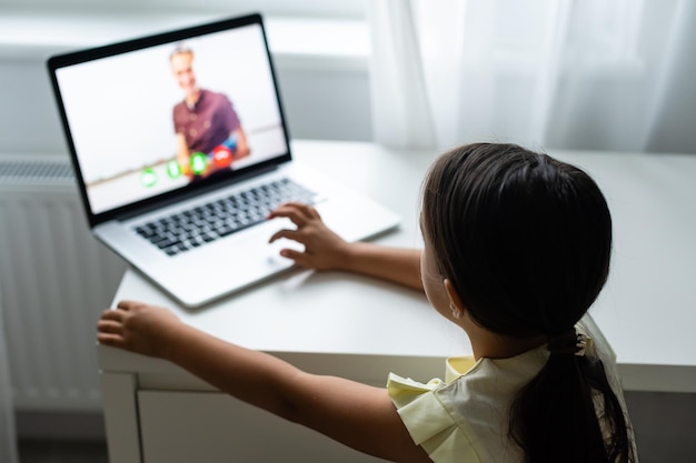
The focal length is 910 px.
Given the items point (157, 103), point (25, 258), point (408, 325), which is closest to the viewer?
point (408, 325)

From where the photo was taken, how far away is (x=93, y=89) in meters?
1.12

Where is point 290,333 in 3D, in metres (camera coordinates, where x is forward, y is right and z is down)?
(0.97, -0.06, 0.11)

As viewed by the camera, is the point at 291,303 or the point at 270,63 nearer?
the point at 291,303

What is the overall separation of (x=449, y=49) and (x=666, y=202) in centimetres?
38

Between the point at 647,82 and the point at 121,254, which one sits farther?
the point at 647,82

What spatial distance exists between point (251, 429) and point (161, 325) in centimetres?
16

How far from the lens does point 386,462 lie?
1023 mm

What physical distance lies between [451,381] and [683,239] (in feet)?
1.53

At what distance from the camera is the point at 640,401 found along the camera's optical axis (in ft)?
4.75

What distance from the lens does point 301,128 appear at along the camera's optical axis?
152 centimetres

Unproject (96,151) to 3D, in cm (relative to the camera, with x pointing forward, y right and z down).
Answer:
(113, -31, -10)

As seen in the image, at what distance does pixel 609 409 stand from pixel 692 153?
28.8 inches

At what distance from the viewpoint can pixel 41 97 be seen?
57.9 inches

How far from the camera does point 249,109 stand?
4.14 ft

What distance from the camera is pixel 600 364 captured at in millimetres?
836

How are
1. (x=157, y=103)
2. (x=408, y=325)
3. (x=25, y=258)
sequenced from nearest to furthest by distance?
(x=408, y=325), (x=157, y=103), (x=25, y=258)

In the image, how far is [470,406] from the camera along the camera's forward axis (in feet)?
2.64

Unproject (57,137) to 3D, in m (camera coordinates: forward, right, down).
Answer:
(1.50, -0.48, -0.16)

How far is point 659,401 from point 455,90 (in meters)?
0.59

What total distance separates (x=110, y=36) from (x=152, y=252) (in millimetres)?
549

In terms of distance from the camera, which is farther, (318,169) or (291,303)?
(318,169)

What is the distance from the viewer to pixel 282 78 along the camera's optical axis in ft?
4.84
